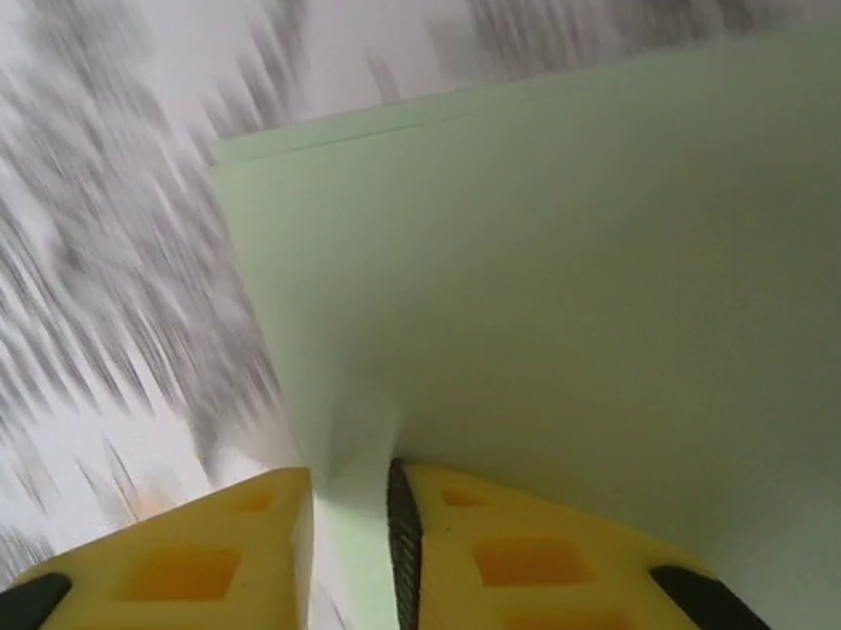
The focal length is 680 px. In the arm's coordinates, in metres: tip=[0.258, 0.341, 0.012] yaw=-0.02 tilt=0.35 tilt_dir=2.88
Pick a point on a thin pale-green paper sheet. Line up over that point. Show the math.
Thin pale-green paper sheet: at (598, 290)
Going straight down, the gripper lands at: (363, 483)
Gap right in the image ~ 0.027 m
Gap up in the image ~ 0.035 m
Image right, in the arm's axes = (cos(yaw), sin(yaw)) = (cos(-0.02), sin(-0.02)) = (1.000, -0.020)
Image up, in the arm's axes = (-sin(yaw), cos(yaw)) = (0.020, 1.000)
Move = gap right * image right + gap up * image up = 0.027 * (1.000, -0.020) + 0.035 * (0.020, 1.000) = (0.028, 0.034) m
Target = tip + move = (0.258, 0.341) + (0.028, 0.034) = (0.286, 0.375) m
Length of the move = sqrt(0.028**2 + 0.034**2) = 0.044 m
Lined up already (within 0.02 m)? 0.044 >= 0.02, so no
